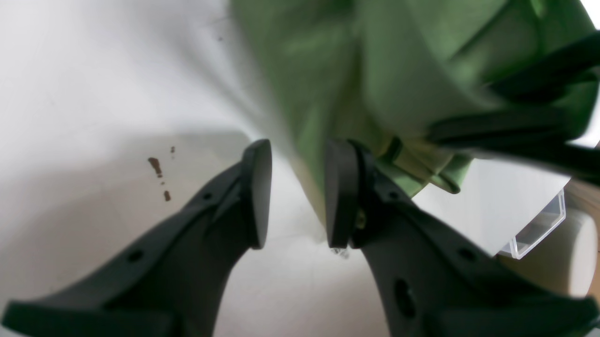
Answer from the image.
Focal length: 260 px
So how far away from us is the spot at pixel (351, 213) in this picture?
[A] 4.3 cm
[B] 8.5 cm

B

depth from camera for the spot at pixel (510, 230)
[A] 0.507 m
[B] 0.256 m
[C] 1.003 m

B

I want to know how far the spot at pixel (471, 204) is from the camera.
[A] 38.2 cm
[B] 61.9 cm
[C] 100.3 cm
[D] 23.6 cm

D

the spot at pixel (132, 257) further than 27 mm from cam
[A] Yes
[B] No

A

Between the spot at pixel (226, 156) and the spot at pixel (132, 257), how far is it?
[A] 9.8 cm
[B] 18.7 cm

A

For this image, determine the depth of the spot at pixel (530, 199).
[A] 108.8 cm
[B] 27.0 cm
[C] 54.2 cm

B

